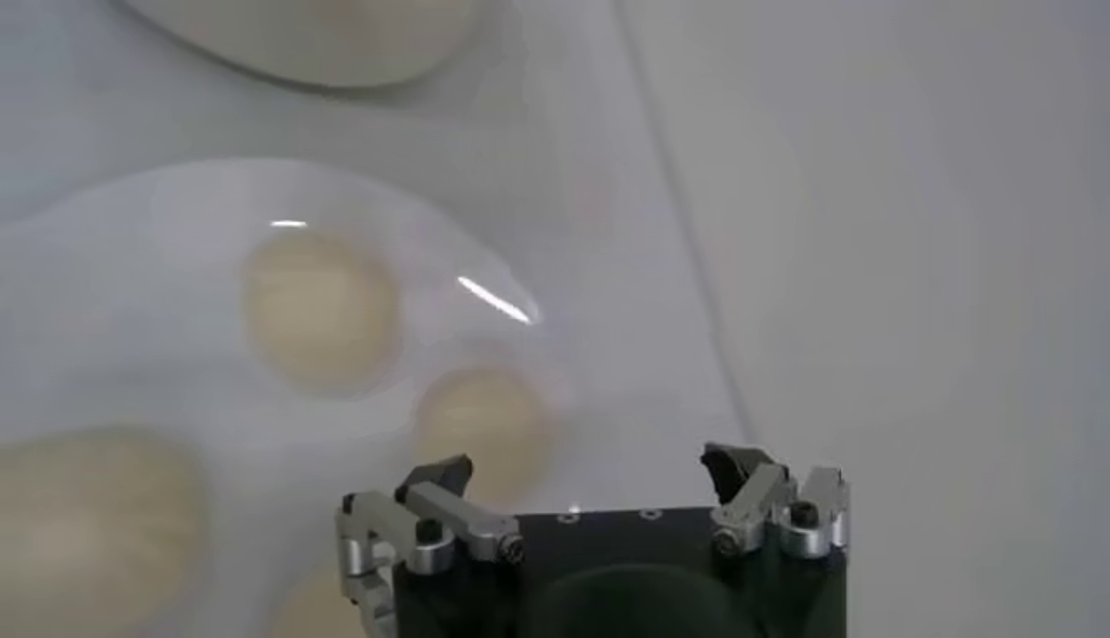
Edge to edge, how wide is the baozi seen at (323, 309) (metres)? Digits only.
0.090
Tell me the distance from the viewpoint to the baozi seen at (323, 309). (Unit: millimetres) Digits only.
321
